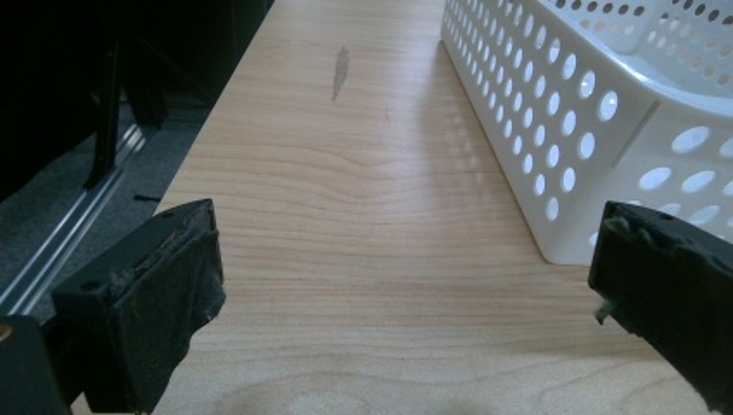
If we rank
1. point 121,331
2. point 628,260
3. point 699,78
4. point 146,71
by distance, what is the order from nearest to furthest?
point 121,331
point 628,260
point 699,78
point 146,71

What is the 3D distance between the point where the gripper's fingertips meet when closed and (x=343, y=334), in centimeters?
4.8

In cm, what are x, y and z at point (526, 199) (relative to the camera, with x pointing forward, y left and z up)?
(17.5, -7.5, 0.4)

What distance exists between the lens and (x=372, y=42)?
0.325 m

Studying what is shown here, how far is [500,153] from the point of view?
0.678ft

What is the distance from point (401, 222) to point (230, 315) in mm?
81

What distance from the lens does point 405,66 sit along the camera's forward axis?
294mm

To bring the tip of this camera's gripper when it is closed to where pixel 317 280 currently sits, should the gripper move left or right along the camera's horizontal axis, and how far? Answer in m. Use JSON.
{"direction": "left", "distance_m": 0.029}

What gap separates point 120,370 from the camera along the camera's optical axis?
57 mm

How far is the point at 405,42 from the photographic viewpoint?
1.093 ft

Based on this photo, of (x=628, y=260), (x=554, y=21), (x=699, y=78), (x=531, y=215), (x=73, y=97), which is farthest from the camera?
(x=73, y=97)

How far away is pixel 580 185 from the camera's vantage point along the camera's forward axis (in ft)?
0.439

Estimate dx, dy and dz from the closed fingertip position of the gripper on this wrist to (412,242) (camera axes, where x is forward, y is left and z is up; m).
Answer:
(0.050, -0.010, -0.013)

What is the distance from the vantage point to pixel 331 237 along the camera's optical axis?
0.522ft

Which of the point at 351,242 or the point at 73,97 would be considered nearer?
the point at 351,242

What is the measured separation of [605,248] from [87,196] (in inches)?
48.38

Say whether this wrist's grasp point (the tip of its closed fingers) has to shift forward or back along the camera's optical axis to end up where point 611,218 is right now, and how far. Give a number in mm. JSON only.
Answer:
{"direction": "back", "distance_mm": 28}

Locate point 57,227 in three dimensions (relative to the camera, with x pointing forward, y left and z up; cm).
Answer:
(92.6, 76.9, -4.9)

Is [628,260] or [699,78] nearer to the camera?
[628,260]

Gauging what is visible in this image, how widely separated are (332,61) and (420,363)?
0.236 m

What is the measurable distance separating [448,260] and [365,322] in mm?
46

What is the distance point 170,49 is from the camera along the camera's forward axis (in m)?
1.206

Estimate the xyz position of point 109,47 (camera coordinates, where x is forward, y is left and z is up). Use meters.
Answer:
(1.039, 0.718, 0.448)

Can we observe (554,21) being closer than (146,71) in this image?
Yes

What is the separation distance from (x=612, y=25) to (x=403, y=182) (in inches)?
11.92

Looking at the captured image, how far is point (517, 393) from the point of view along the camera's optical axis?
4.69 inches

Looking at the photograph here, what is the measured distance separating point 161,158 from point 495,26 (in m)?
1.186
